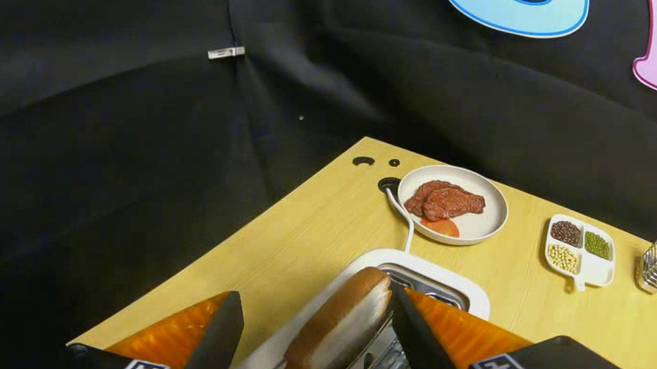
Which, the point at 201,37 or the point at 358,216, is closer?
the point at 358,216

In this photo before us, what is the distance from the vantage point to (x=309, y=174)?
911 millimetres

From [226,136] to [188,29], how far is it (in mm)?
336

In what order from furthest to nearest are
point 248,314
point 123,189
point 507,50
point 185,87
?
1. point 185,87
2. point 123,189
3. point 507,50
4. point 248,314

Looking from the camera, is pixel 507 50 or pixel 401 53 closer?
pixel 507 50

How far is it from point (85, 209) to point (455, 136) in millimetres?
826

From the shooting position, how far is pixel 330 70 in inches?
28.69

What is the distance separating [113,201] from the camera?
0.555 m

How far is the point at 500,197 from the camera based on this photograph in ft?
1.662

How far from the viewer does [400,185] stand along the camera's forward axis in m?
0.528

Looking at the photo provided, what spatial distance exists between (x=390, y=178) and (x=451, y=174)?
0.121m

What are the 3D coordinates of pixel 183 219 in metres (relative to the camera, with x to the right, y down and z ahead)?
(-0.374, 0.107, 0.734)

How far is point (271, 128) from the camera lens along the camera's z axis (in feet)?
2.831

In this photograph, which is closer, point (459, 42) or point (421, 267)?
point (421, 267)

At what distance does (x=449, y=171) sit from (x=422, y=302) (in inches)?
19.32

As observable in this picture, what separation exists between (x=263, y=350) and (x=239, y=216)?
754 millimetres

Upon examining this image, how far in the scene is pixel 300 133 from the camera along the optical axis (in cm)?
87.8

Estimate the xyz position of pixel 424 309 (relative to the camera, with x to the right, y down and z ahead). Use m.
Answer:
(0.044, 0.065, 0.125)

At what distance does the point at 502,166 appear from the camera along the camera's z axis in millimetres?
604

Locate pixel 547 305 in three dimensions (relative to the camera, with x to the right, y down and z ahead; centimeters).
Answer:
(31.5, 20.2, 32.9)

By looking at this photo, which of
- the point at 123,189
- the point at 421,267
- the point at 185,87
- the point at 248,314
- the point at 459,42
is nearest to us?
the point at 421,267

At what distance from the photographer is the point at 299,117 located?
853mm

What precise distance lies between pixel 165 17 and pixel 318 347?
71.0 centimetres
